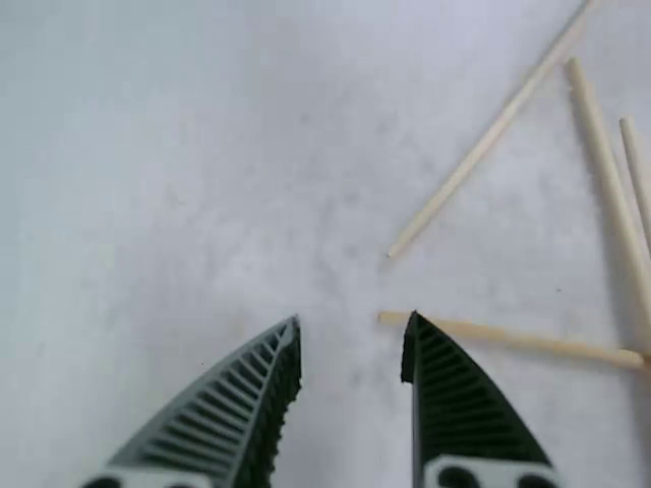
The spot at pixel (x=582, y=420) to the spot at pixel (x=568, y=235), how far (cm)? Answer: The distance is about 5.7cm.
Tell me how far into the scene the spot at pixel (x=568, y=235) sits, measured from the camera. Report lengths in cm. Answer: Maybe 15.1cm.
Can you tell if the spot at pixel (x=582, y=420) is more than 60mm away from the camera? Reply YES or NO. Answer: YES.
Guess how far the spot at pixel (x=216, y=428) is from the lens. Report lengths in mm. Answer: 88mm.
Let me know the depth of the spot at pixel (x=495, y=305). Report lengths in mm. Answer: Roughly 150mm from the viewpoint.
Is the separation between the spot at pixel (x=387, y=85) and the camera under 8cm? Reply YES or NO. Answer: NO.
